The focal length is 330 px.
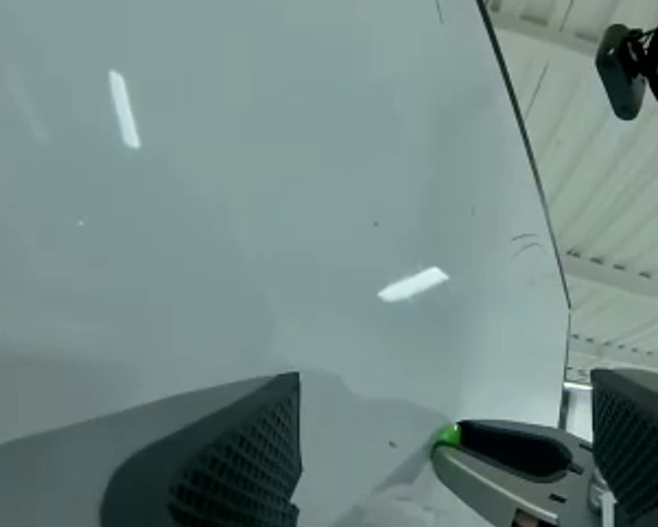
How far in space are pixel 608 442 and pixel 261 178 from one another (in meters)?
0.145

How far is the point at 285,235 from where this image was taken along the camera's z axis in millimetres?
143

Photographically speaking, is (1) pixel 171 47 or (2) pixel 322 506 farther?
(2) pixel 322 506

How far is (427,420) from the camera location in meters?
0.220

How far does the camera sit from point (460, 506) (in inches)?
10.26

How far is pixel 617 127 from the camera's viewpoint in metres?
1.188

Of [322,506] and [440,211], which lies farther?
[440,211]

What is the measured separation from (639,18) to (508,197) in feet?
4.719

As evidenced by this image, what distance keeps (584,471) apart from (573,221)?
2.421 meters

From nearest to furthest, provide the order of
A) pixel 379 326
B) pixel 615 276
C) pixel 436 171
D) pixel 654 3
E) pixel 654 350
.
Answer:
pixel 379 326 < pixel 436 171 < pixel 654 3 < pixel 615 276 < pixel 654 350

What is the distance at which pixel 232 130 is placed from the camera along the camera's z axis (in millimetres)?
124

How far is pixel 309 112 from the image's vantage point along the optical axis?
14.7 centimetres

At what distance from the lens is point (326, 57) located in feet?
0.498

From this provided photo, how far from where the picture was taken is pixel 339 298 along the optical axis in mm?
164

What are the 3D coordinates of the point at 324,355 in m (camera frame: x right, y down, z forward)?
(-0.003, 0.042, 0.157)

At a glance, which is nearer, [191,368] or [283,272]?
[191,368]

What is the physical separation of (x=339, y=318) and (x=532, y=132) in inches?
75.21

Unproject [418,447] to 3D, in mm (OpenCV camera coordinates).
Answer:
(53, 128, 212)

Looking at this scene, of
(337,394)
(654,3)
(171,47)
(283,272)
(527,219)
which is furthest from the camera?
(654,3)

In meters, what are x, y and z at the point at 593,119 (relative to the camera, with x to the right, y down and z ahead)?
(1.343, -0.758, 1.235)

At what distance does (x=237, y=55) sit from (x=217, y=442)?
0.127 meters

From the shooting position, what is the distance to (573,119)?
51.36 inches

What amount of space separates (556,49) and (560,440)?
1.513 metres
